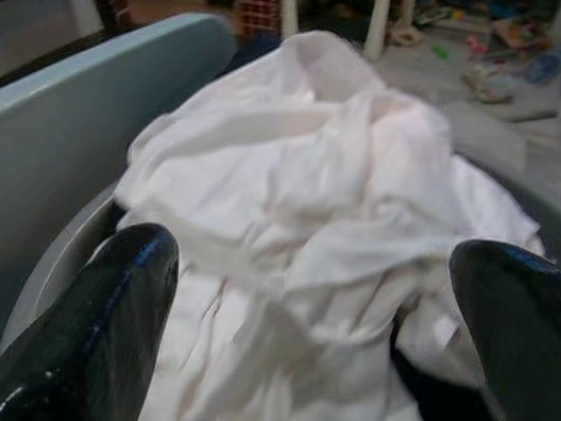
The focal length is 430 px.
- In the actual world, pixel (316, 182) is how far from the white cloth at (295, 215)? Tell me briefly.
- roughly 18 mm
- is the white cloth at (295, 215) closer than 100 mm to the camera
(Y/N)
- N
- From where this photo was taken, how far away is pixel (419, 156)? Tell me briefly.
- The depth is 195 mm.
